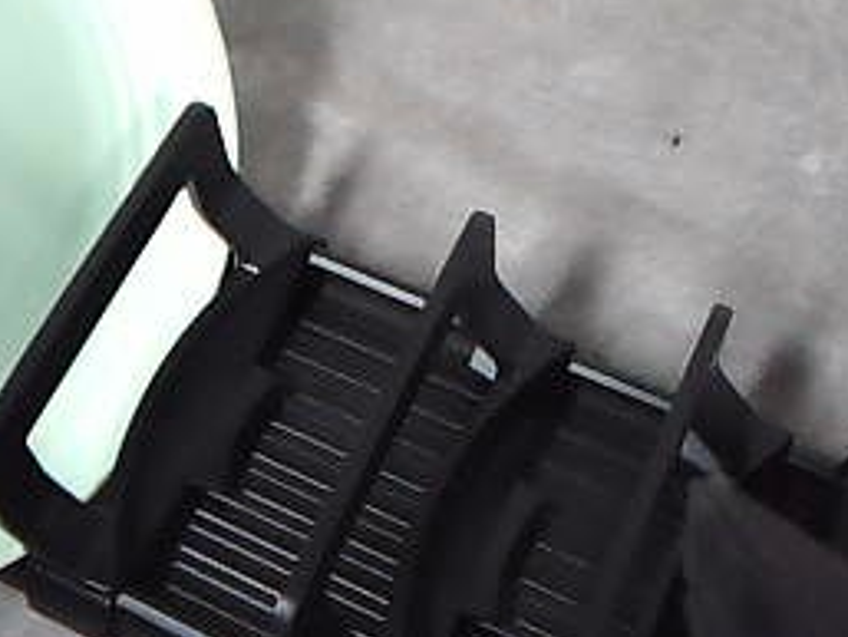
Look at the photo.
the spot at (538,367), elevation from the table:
2.8cm.
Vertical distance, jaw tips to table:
25.1cm.
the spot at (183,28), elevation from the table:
6.7cm.
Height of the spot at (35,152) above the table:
4.8cm.
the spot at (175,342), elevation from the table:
2.9cm.
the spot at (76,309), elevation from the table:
7.7cm.
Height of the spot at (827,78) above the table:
0.0cm.
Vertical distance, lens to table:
37.1cm.
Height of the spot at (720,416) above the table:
3.6cm.
